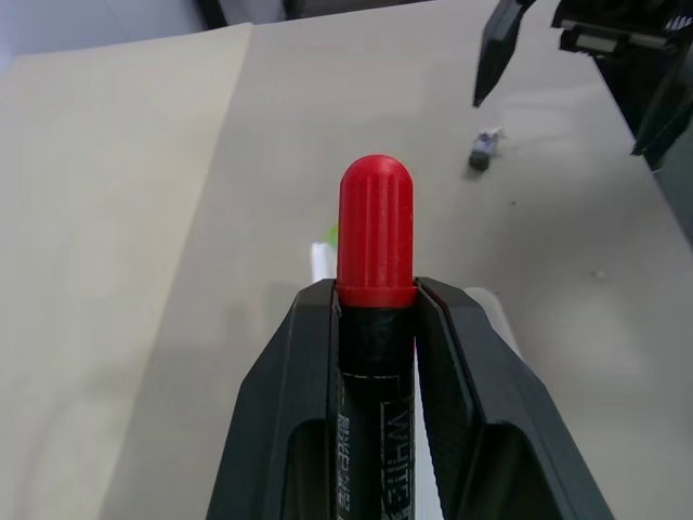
The range from the camera to point [322, 440] is 2.4 inches.
Judging by eye, the bright red cap at [376, 232] is 3.6 inches from the camera.
Point [143, 341] lies at roughly 14.1 inches from the camera.
